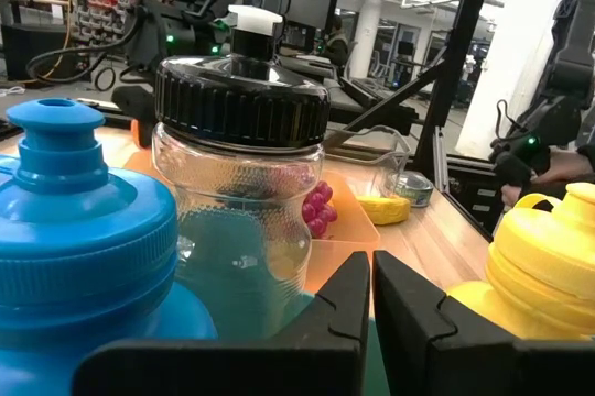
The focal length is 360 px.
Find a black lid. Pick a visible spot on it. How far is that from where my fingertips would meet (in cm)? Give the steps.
Where the fingertips would meet: at (372, 263), depth ~ 11.0 cm
Black lid: at (231, 99), depth ~ 11.8 cm
Ahead = object depth - fingertip depth = 11.8 - 11.0 = 0.8 cm
Right of the fingertips ~ -4.6 cm
Down from the fingertips ~ -5.3 cm
Distance = sqrt(ahead**2 + right**2 + down**2) = sqrt(0.8**2 + (-4.6)**2 + (-5.3)**2) = 7.1 cm
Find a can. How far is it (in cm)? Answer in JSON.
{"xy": [413, 188], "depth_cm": 61.6}
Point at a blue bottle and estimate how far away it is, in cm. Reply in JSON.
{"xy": [83, 292], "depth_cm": 7.7}
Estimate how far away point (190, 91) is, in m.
0.12
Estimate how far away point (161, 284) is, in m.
0.10
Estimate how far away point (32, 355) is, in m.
0.08
